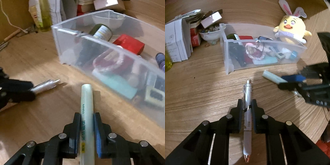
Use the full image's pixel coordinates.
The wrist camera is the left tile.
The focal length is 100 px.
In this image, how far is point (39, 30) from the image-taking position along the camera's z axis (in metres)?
0.33

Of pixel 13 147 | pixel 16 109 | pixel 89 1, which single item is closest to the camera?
pixel 13 147

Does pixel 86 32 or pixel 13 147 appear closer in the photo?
pixel 13 147

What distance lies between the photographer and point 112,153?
5.9 centimetres

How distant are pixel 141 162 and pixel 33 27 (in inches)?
18.64

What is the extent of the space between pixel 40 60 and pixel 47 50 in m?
0.04

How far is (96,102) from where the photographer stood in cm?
14.0

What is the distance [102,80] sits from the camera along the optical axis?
149 millimetres

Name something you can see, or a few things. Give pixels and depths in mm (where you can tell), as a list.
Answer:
- clear plastic bin (69, 50)
- pale green tube (87, 113): 115 mm

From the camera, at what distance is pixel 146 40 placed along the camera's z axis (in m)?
0.18

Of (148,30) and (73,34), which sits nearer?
(73,34)

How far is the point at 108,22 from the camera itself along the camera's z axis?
0.22 m

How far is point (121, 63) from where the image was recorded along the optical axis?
3.90 inches

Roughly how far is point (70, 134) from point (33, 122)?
7.5 cm

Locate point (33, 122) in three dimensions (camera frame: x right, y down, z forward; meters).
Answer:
(-0.069, 0.055, 0.123)

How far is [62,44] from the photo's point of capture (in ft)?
0.49

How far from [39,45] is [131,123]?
27.9cm

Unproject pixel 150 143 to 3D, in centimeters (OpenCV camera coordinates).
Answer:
(9.0, 7.7, 9.5)
